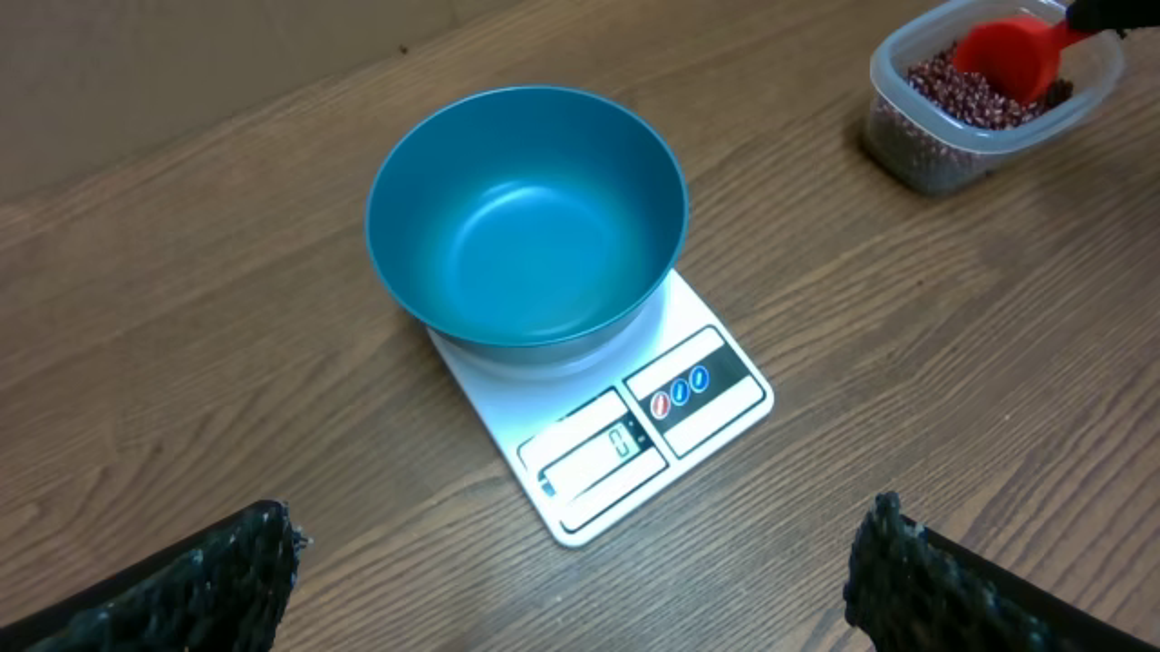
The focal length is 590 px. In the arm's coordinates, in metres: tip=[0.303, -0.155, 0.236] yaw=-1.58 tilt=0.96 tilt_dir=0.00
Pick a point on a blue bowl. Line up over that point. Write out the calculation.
Blue bowl: at (530, 200)
Going straight down, the gripper lands at: (584, 616)
Offset right in the picture ≈ -0.036 m
Offset up in the picture ≈ 0.239 m
Picture right, in the arm's axes = (cos(yaw), sin(yaw)) = (cos(-1.58), sin(-1.58)) = (-0.009, -1.000)
Picture up, in the arm's axes = (-sin(yaw), cos(yaw)) = (1.000, -0.009)
Move = offset right × picture right + offset up × picture up = -0.036 × (-0.009, -1.000) + 0.239 × (1.000, -0.009) = (0.239, 0.034) m
New position = tip + move = (0.303, -0.155) + (0.239, 0.034) = (0.542, -0.121) m
Distance to move = √(0.239² + 0.034²) = 0.241 m
Already lined up (within 0.02 m)? 0.241 ≥ 0.02, so no
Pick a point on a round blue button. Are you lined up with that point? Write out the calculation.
Round blue button: at (698, 377)
Going straight down, the gripper lands at: (584, 616)
Offset right in the picture ≈ 0.067 m
Offset up in the picture ≈ 0.128 m
Picture right, in the arm's axes = (cos(yaw), sin(yaw)) = (cos(-1.58), sin(-1.58)) = (-0.009, -1.000)
Picture up, in the arm's axes = (-sin(yaw), cos(yaw)) = (1.000, -0.009)
Move = offset right × picture right + offset up × picture up = 0.067 × (-0.009, -1.000) + 0.128 × (1.000, -0.009) = (0.127, -0.068) m
New position = tip + move = (0.303, -0.155) + (0.127, -0.068) = (0.430, -0.223) m
Distance to move = √(0.127² + (-0.068)²) = 0.144 m
Lined up (within 0.02 m)? 0.144 ≥ 0.02, so no
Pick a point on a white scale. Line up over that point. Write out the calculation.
White scale: at (606, 419)
Going straight down, the gripper lands at: (584, 616)
Offset right in the picture ≈ 0.012 m
Offset up in the picture ≈ 0.101 m
Picture right, in the arm's axes = (cos(yaw), sin(yaw)) = (cos(-1.58), sin(-1.58)) = (-0.009, -1.000)
Picture up, in the arm's axes = (-sin(yaw), cos(yaw)) = (1.000, -0.009)
Move = offset right × picture right + offset up × picture up = 0.012 × (-0.009, -1.000) + 0.101 × (1.000, -0.009) = (0.101, -0.013) m
New position = tip + move = (0.303, -0.155) + (0.101, -0.013) = (0.404, -0.168) m
Distance to move = √(0.101² + (-0.013)²) = 0.102 m
Already lined up (within 0.02 m)? 0.102 ≥ 0.02, so no
